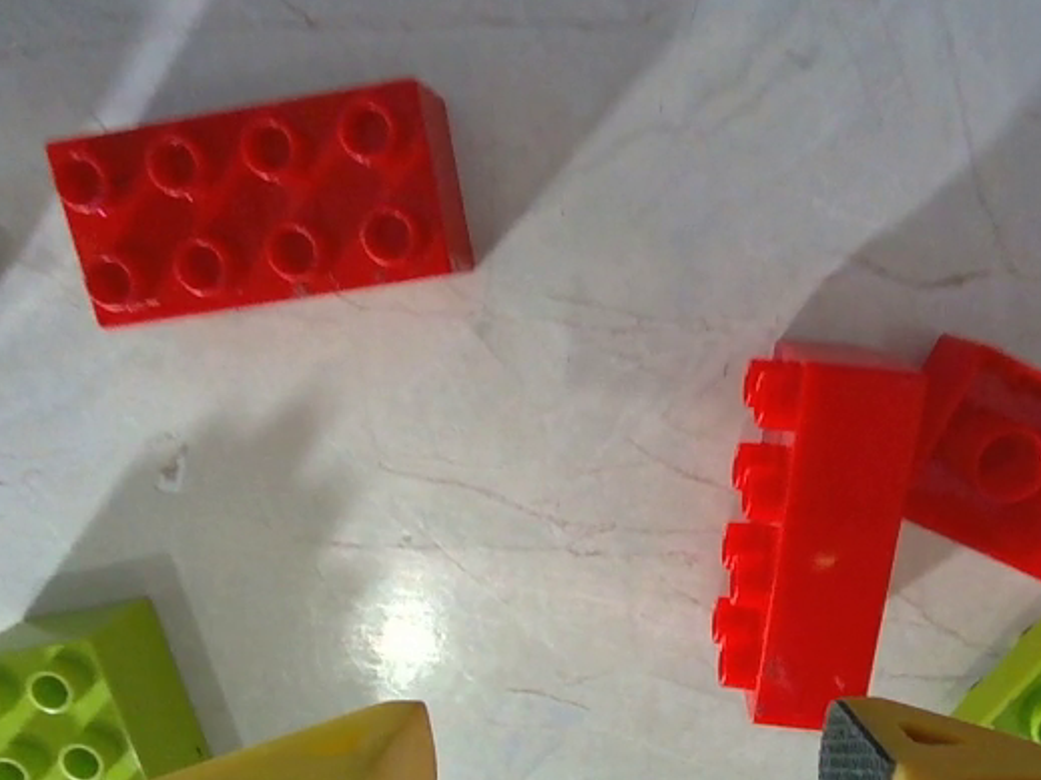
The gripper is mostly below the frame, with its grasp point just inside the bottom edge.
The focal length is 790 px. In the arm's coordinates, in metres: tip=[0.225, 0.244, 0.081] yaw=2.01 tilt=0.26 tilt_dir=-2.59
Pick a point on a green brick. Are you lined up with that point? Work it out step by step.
Green brick: pixel (89, 714)
Where the gripper would land: (637, 547)
Error right in the image ≈ -0.108 m
Error up in the image ≈ -0.029 m
Image right, in the arm's axes = (cos(yaw), sin(yaw)) = (cos(2.01), sin(2.01)) = (-0.425, 0.905)
Image up, in the arm's axes = (-sin(yaw), cos(yaw)) = (-0.905, -0.425)
Move = error right · image right + error up · image up = -0.108 · (-0.425, 0.905) + (-0.029) · (-0.905, -0.425) = (0.072, -0.085) m
Target = tip + move = (0.225, 0.244) + (0.072, -0.085) = (0.297, 0.159) m
Distance to move = √(0.072² + (-0.085)²) = 0.111 m
Lined up (within 0.02 m)? 0.111 ≥ 0.02, so no
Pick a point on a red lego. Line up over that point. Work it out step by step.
Red lego: pixel (315, 193)
Where the gripper would land: (637, 547)
Error right in the image ≈ -0.051 m
Error up in the image ≈ 0.068 m
Image right, in the arm's axes = (cos(yaw), sin(yaw)) = (cos(2.01), sin(2.01)) = (-0.425, 0.905)
Image up, in the arm's axes = (-sin(yaw), cos(yaw)) = (-0.905, -0.425)
Move = error right · image right + error up · image up = -0.051 · (-0.425, 0.905) + 0.068 · (-0.905, -0.425) = (-0.040, -0.075) m
Target = tip + move = (0.225, 0.244) + (-0.040, -0.075) = (0.185, 0.169) m
Distance to move = √((-0.040)² + (-0.075)²) = 0.085 m
Lined up already (within 0.02 m)? 0.085 ≥ 0.02, so no
